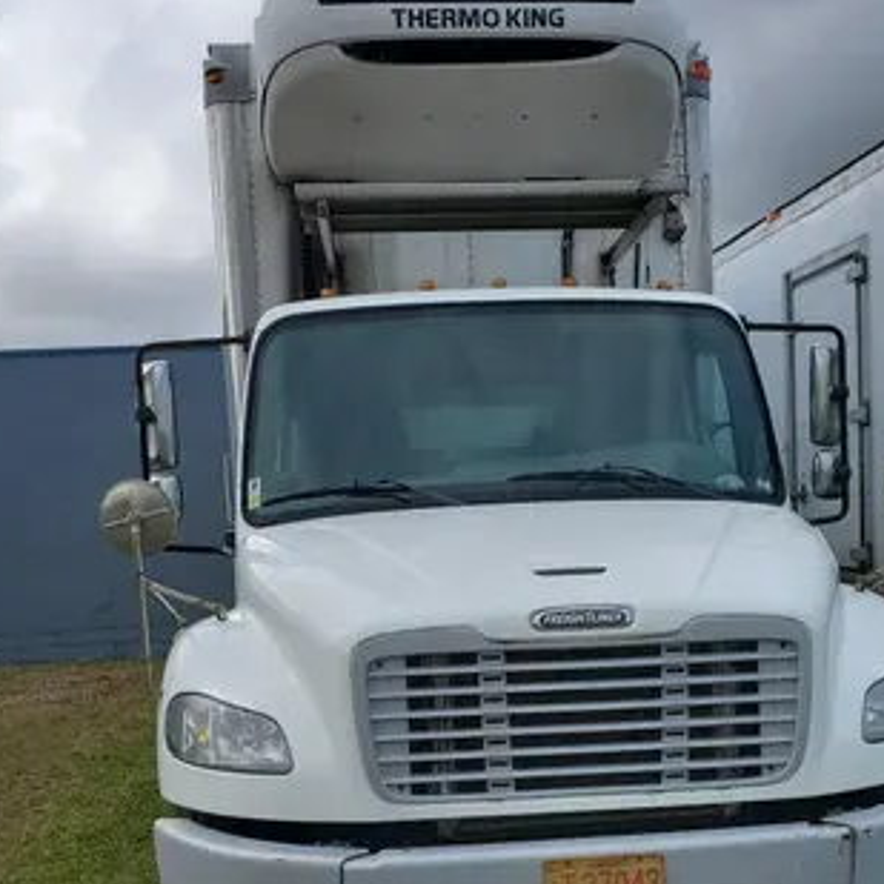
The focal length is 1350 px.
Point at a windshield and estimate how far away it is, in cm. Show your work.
Position in the image: (504, 410)
Edges: (247, 416), (762, 404)
Apparent size = √((762 − 247)² + (416 − 404)²) = 515 px
Real size ≈ 177.7 cm
Distance from the camera = focal length × real size ÷ apparent size = 1350 × 177.7 ÷ 515 = 465.8 cm
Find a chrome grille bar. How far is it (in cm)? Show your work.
Position in the image: (582, 713)
Edges: (364, 725), (799, 708)
Apparent size = √((799 − 364)² + (725 − 708)²) = 435 px
Real size ≈ 119.1 cm
Distance from the camera = focal length × real size ÷ apparent size = 1350 × 119.1 ÷ 435 = 369.6 cm
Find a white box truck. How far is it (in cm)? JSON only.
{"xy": [513, 519], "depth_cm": 422.1}
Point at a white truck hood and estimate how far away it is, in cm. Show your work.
Position in the image: (524, 567)
Edges: (238, 585), (828, 556)
Apparent size = √((828 − 238)² + (585 − 556)²) = 591 px
Real size ≈ 173.5 cm
Distance from the camera = focal length × real size ÷ apparent size = 1350 × 173.5 ÷ 591 = 396.3 cm
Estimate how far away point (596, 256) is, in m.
5.84
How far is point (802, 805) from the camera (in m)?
3.78
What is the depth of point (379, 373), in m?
4.66
